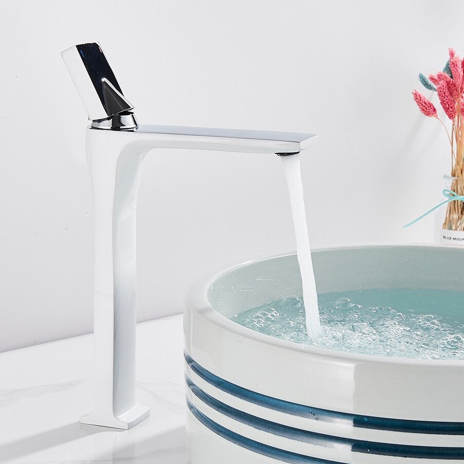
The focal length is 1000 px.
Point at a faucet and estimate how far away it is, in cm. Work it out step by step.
Position in the image: (119, 218)
Endpoints: (101, 48), (107, 424)
Size in the image = sqrt((107 - 101)**2 + (424 - 48)**2) = 376 px
Actual size ~ 29.2 cm
Distance from the camera = focal length * actual size / size in the image = 1000 * 29.2 / 376 = 77.7 cm
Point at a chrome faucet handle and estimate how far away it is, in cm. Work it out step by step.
Position in the image: (98, 87)
Endpoints: (75, 45), (122, 129)
Size in the image = sqrt((122 - 75)**2 + (129 - 45)**2) = 96 px
Actual size ~ 7.2 cm
Distance from the camera = focal length * actual size / size in the image = 1000 * 7.2 / 96 = 75.0 cm
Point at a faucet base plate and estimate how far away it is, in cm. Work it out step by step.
Position in the image: (117, 421)
Endpoints: (80, 421), (149, 414)
Size in the image = sqrt((149 - 80)**2 + (421 - 414)**2) = 69 px
Actual size ~ 5.7 cm
Distance from the camera = focal length * actual size / size in the image = 1000 * 5.7 / 69 = 82.6 cm
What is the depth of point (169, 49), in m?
1.085
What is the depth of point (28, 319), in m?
1.020
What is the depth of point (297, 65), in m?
1.219
